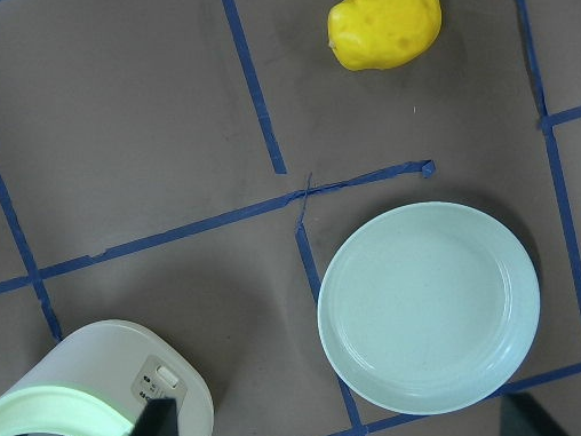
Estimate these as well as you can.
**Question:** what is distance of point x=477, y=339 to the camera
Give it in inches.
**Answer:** 19.5 inches

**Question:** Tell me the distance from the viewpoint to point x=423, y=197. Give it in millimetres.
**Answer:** 477 millimetres

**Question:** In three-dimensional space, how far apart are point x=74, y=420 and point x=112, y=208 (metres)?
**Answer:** 0.200 metres

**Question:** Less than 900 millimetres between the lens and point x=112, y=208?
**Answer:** Yep

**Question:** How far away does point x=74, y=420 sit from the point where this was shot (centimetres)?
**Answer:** 33.3 centimetres

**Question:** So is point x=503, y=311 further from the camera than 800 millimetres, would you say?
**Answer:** Nope

